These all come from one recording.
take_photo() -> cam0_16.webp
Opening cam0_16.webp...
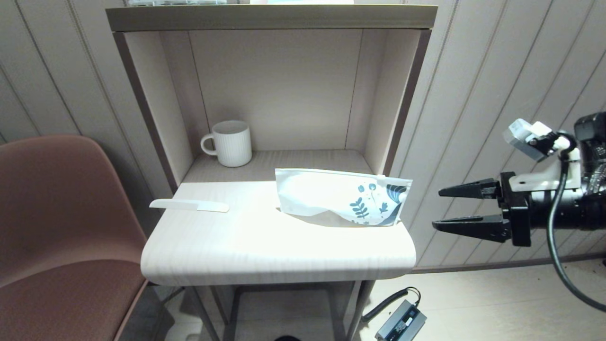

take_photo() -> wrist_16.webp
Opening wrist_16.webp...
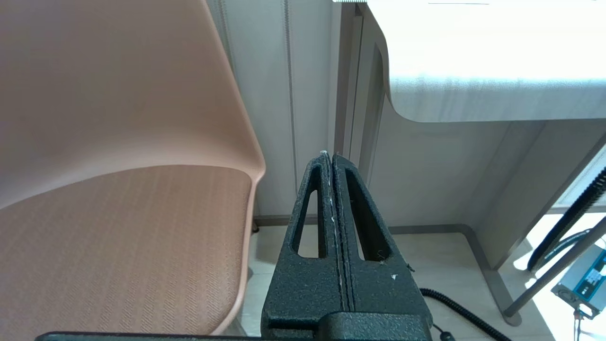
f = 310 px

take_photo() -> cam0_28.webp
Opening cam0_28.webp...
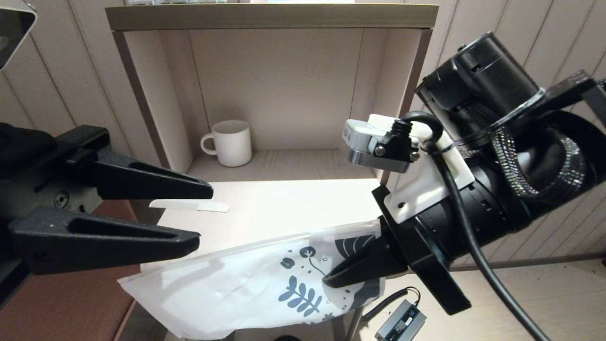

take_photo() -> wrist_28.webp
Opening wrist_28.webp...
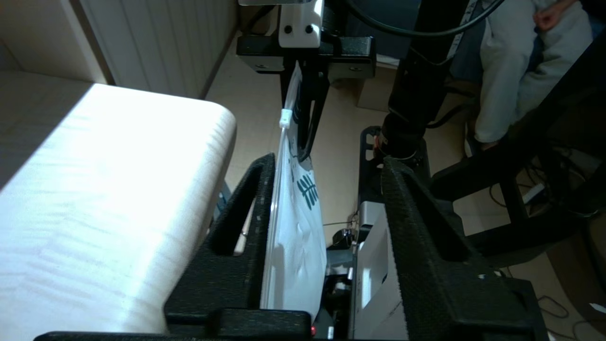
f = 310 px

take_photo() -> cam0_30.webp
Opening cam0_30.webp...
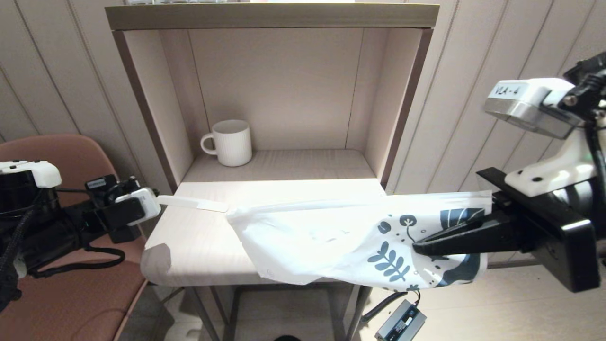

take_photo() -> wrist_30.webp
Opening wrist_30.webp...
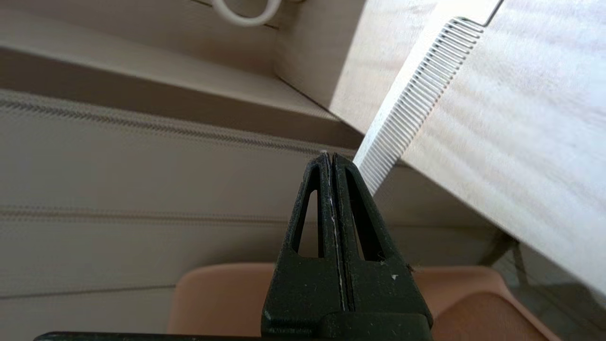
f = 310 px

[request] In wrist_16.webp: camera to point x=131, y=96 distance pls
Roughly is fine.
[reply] It's about 58 cm away.
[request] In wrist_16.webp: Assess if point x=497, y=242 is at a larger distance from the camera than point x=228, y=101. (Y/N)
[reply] Y
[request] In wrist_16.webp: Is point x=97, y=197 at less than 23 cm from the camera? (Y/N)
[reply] N
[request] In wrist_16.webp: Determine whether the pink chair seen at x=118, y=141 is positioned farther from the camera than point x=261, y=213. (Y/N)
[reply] N
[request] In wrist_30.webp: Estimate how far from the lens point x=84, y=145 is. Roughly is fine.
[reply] 31 cm from the camera.
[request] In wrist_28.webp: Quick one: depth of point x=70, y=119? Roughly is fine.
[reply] 41 cm or so.
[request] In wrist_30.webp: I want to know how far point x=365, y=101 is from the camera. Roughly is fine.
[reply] 17 cm from the camera.
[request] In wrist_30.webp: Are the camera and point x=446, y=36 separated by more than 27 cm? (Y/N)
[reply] N
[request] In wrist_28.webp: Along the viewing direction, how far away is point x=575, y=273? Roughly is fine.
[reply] It's roughly 124 cm from the lens.
